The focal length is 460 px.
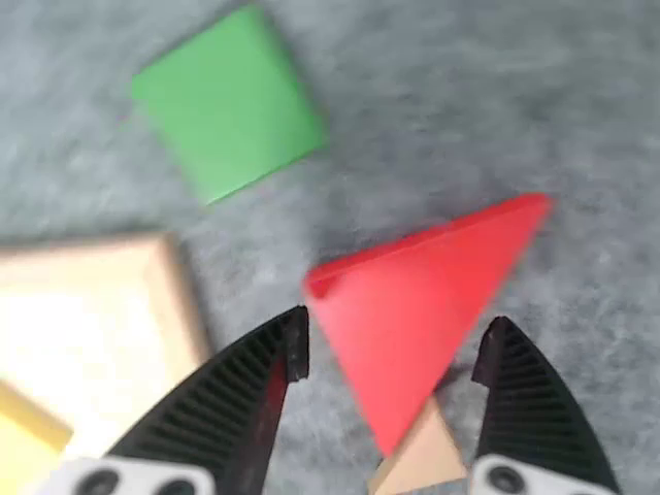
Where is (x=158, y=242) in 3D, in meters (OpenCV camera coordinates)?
(-0.050, -0.001, 0.128)

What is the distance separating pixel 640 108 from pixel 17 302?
18.6 centimetres

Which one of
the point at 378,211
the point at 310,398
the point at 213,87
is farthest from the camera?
the point at 310,398

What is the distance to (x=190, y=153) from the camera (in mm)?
118

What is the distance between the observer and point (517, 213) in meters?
0.12

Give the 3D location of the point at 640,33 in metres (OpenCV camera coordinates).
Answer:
(0.074, -0.053, 0.114)

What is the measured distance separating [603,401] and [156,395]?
0.15 m

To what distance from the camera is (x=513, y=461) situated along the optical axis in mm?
74

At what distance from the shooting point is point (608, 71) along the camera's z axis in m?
0.12

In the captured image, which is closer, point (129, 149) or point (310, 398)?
point (129, 149)

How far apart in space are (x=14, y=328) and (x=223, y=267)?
0.230 ft

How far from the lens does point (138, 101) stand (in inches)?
4.86

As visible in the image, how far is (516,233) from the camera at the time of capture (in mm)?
123

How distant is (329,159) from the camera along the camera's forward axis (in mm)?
127

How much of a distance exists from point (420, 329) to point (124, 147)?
0.319 ft

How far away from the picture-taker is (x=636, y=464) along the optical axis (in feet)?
0.53

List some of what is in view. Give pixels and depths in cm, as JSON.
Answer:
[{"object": "red triangle", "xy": [423, 299], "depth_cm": 13.2}]

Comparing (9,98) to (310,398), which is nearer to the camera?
(9,98)
